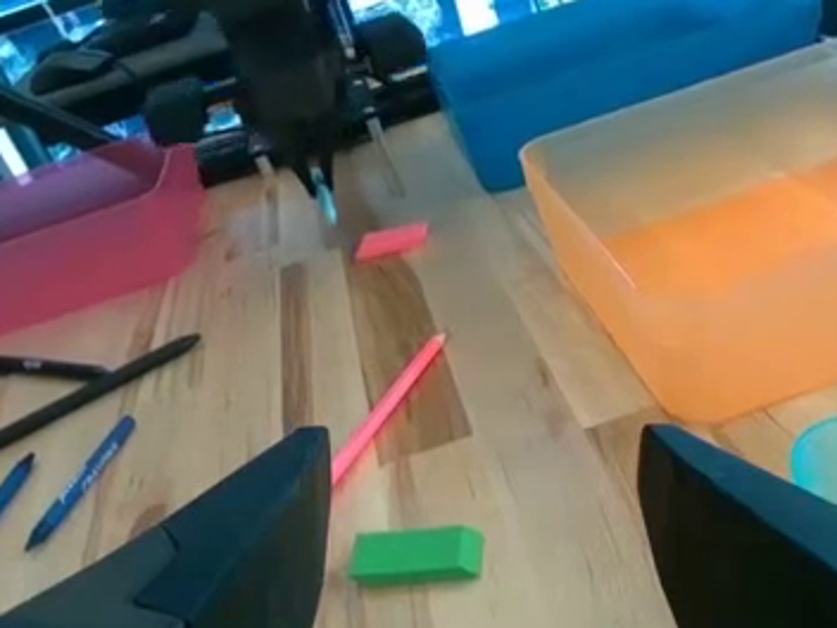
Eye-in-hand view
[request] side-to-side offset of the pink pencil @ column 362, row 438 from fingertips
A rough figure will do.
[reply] 4 cm to the left.
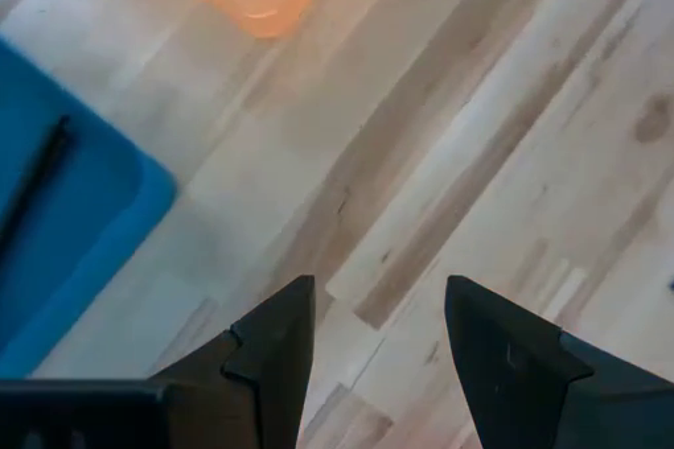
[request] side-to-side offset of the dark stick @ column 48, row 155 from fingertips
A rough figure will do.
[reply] 20 cm to the left.
